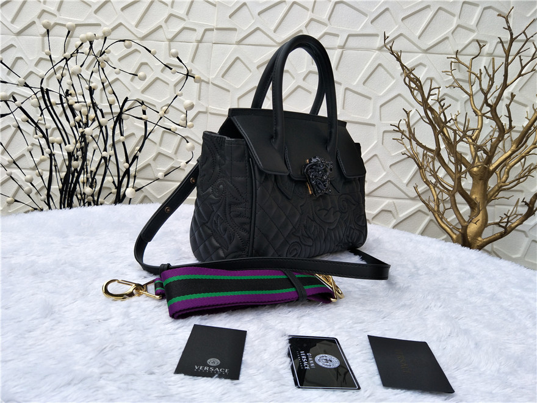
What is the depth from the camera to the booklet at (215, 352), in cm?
35.8
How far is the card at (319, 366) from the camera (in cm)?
35.5
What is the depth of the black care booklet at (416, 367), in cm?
36.4
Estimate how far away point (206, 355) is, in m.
0.357
